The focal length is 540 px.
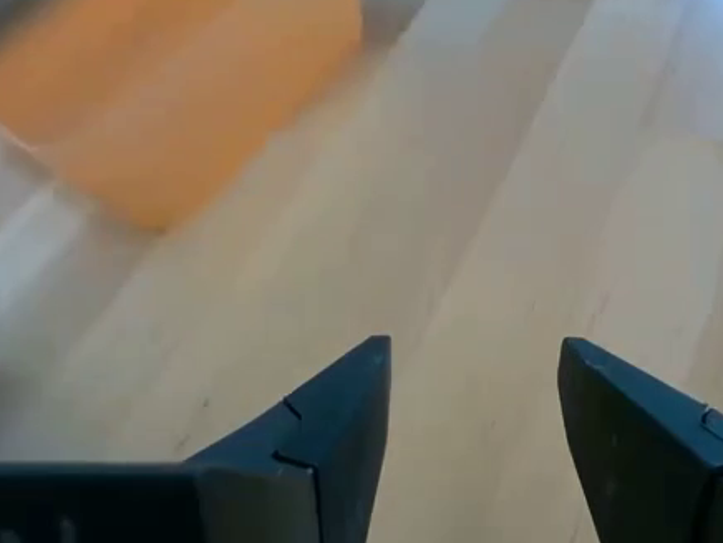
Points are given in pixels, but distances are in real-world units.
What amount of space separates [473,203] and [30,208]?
0.238m

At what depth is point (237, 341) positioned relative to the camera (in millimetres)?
231

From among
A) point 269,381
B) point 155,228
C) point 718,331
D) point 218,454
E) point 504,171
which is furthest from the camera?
point 155,228

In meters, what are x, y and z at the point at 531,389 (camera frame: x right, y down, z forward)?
(0.061, 0.042, 0.187)

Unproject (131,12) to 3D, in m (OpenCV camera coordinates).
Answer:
(-0.157, -0.179, 0.392)

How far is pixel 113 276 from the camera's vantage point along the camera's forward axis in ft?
0.884

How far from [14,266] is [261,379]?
0.518 ft

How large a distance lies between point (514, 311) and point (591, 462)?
0.122 m

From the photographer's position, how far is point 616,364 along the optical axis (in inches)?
3.31

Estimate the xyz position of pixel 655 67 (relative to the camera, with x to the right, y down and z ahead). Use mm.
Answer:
(146, -101, 249)

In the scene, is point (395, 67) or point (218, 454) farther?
point (395, 67)

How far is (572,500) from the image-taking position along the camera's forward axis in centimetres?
16.5

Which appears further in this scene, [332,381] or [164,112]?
[164,112]

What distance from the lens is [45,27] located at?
0.405 meters

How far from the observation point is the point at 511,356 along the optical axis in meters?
0.195

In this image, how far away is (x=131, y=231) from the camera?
0.925 feet

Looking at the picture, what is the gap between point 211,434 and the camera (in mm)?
213

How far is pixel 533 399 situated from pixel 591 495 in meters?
0.103

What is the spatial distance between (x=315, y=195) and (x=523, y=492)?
16.1cm

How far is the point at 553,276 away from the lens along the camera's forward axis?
207 mm

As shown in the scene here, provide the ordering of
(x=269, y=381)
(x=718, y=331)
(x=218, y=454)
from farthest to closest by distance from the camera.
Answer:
(x=269, y=381) > (x=718, y=331) > (x=218, y=454)

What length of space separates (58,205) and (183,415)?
155mm

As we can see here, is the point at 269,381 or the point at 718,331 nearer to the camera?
the point at 718,331
